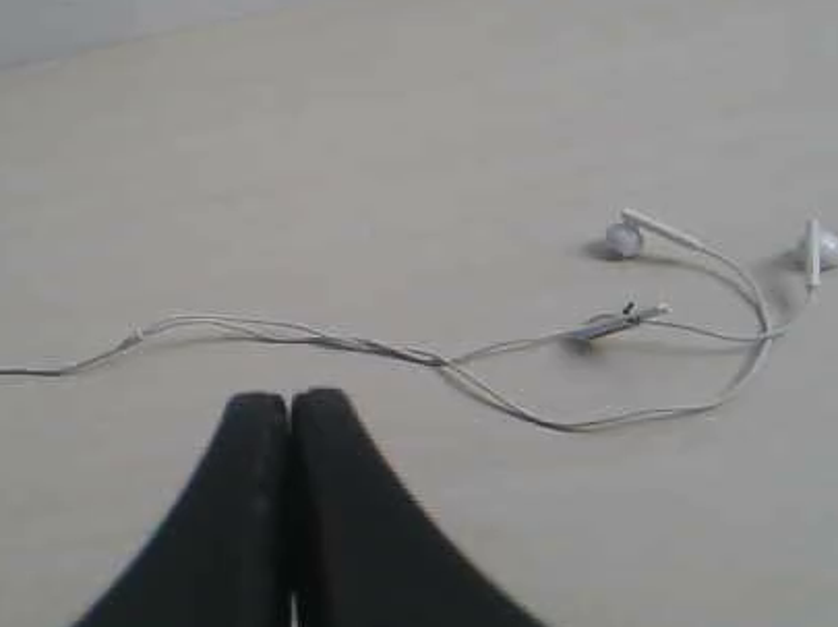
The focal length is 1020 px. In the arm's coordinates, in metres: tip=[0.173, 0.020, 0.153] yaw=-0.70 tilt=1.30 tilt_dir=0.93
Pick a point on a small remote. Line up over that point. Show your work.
Small remote: at (615, 327)
Where the gripper would land: below the picture
Error right in the picture ~ 0.096 m
Error up in the picture ~ 0.200 m
Picture right, in the arm's axes = (cos(yaw), sin(yaw)) = (cos(-0.70), sin(-0.70)) = (0.765, -0.644)
Picture up, in the arm's axes = (-sin(yaw), cos(yaw)) = (0.644, 0.765)
Move = error right * picture right + error up * picture up = 0.096 * (0.765, -0.644) + 0.200 * (0.644, 0.765) = (0.202, 0.091) m
Target = tip + move = (0.173, 0.020) + (0.202, 0.091) = (0.375, 0.111) m
Length of the move = sqrt(0.202**2 + 0.091**2) = 0.222 m
Lined up before the move (within 0.02 m)? 0.222 >= 0.02, so no
